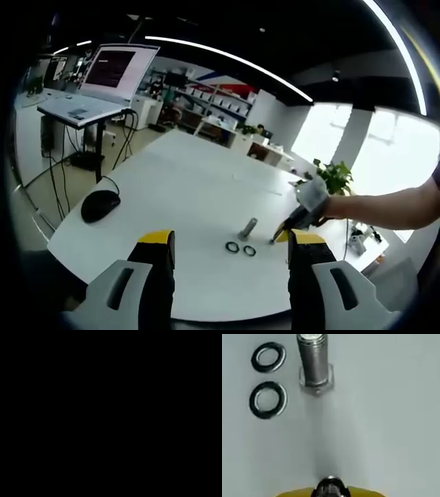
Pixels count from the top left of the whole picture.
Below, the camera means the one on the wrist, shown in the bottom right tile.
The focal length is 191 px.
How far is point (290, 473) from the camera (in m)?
0.146
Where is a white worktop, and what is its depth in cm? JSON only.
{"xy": [427, 368], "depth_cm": 17.4}
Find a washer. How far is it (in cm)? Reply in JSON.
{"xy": [330, 493], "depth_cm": 12.0}
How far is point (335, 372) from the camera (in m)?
0.175
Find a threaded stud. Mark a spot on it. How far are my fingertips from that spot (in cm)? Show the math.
Where the fingertips would meet: pixel (338, 481), depth ≈ 12.8 cm
Threaded stud: pixel (312, 356), depth ≈ 12.2 cm
Forward = object depth - fingertip depth = 12.2 - 12.8 = -0.6 cm
Right of the fingertips ≈ -1.8 cm
Down from the fingertips ≈ -8.7 cm
Distance = sqrt(forward^2 + right^2 + down^2) = sqrt((-0.6)^2 + (-1.8)^2 + (-8.7)^2) = 8.9 cm
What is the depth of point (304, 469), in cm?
14.7
